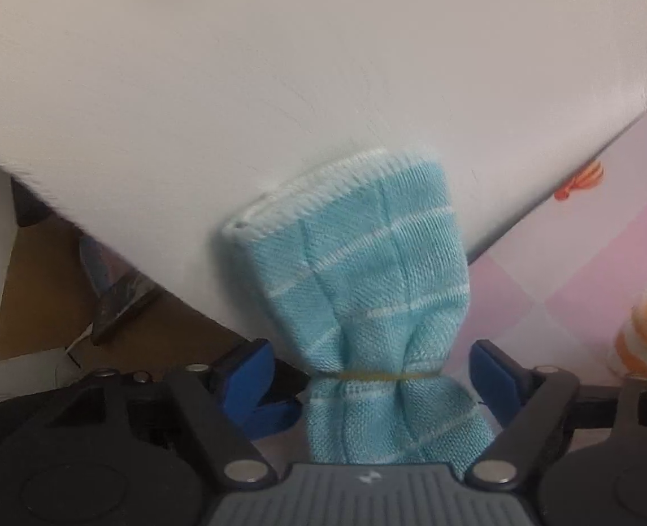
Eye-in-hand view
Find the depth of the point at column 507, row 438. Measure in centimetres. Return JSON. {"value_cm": 6.5}
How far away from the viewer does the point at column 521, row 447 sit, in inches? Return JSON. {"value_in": 2.4}
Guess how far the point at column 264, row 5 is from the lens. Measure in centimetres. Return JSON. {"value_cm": 11.4}
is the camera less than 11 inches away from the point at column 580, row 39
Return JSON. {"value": true}
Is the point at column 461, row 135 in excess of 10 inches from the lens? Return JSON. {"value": false}
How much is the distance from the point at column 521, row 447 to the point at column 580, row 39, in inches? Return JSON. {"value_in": 7.8}
